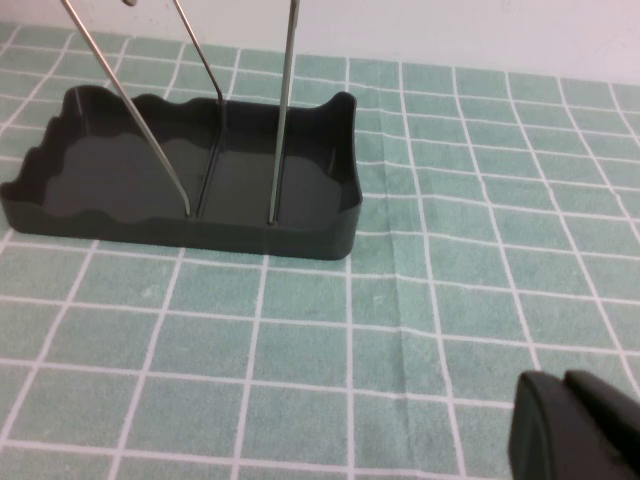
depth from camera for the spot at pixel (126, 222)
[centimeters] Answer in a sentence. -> Relative to the camera, the spot at pixel (126, 222) sits at a depth of 33.9 centimeters.
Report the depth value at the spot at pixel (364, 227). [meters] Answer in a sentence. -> Relative to the camera, the spot at pixel (364, 227) sits at a depth of 0.378 meters.
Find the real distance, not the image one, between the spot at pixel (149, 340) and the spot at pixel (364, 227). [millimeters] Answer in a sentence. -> Between the spot at pixel (149, 340) and the spot at pixel (364, 227), the distance is 149 millimeters.
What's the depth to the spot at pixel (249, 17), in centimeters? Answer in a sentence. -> Seen from the camera, the spot at pixel (249, 17) lies at a depth of 52.8 centimeters.
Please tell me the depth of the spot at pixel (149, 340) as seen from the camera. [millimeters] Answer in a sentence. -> The spot at pixel (149, 340) lies at roughly 298 millimeters from the camera.
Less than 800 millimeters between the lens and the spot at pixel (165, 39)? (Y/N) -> Y
